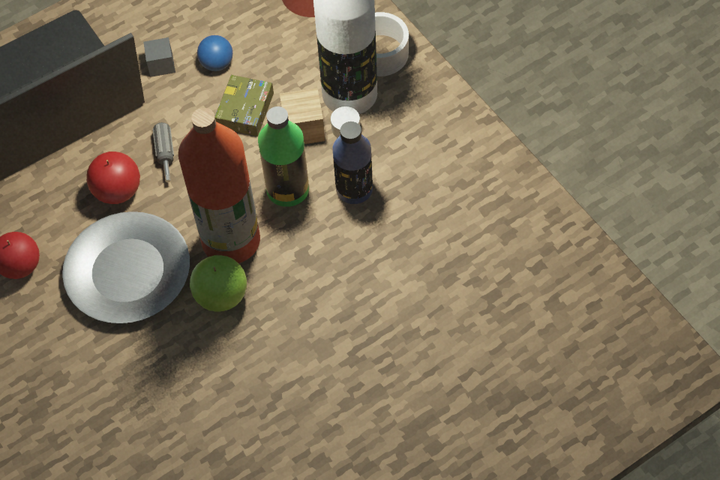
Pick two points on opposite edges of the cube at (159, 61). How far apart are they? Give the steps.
Real size ~ 5.6 cm
Edge pixels: (156, 40), (162, 74)
Size in pixels = sqrt((162 - 156)**2 + (74 - 40)**2) = 35 px
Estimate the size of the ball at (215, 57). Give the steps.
Real size ~ 5.5 cm
Edge pixels: (215, 35), (215, 70)
Size in pixels = 70 - 35 = 35 px
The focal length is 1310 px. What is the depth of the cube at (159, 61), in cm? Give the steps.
Depth = focal length * real size / size in pixels = 1310 * 5.6 / 35 = 209.6 cm
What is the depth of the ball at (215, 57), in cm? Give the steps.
Depth = focal length * real size / size in pixels = 1310 * 5.5 / 35 = 205.9 cm
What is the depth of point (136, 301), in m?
1.903
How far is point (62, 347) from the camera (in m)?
1.874
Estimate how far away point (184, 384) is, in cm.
184.0
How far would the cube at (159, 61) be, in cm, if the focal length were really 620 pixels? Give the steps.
Depth = focal length * real size / size in pixels = 620 * 5.6 / 35 = 99.2 cm
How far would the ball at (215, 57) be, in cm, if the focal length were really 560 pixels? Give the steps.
Depth = focal length * real size / size in pixels = 560 * 5.5 / 35 = 88.0 cm
